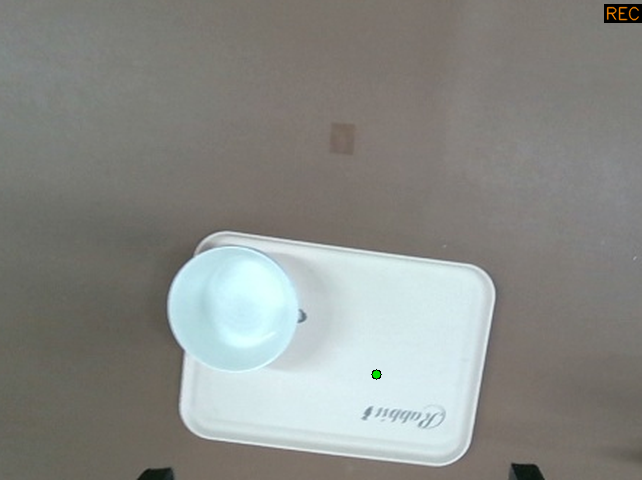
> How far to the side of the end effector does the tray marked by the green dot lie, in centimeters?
Right 0.6 cm.
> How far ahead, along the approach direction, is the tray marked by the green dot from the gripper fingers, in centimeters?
~42.1 cm.
